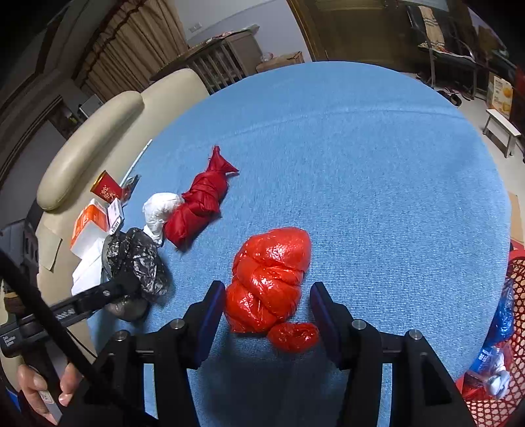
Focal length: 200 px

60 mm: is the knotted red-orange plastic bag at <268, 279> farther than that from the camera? Yes
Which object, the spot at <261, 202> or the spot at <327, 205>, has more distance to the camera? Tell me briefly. It's the spot at <261, 202>.
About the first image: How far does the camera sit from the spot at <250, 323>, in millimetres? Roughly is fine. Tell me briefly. I'd say 116 mm.
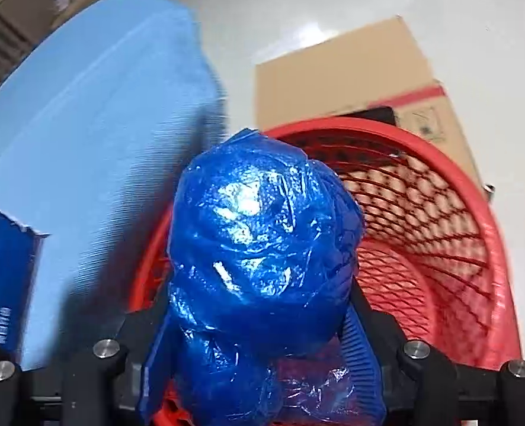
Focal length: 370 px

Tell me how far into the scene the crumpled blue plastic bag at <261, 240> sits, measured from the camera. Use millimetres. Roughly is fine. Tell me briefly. I'd estimate 93 mm.
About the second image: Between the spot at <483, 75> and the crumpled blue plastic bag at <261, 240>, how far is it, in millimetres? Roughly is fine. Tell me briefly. roughly 970 mm
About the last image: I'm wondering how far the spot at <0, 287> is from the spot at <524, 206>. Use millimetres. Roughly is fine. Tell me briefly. About 828 mm.
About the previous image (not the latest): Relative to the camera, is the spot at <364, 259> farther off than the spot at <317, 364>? Yes
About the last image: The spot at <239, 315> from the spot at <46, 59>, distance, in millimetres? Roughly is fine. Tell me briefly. The distance is about 669 mm.
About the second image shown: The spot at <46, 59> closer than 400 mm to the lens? No
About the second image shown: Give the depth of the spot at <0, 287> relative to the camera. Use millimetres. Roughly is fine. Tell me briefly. Roughly 118 mm.
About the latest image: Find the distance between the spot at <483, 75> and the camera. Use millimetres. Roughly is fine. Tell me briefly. About 780 mm from the camera.
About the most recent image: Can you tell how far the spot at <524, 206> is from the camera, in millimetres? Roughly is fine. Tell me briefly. 622 mm or so.
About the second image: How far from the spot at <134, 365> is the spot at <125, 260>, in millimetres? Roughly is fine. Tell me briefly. About 187 mm, straight-line.
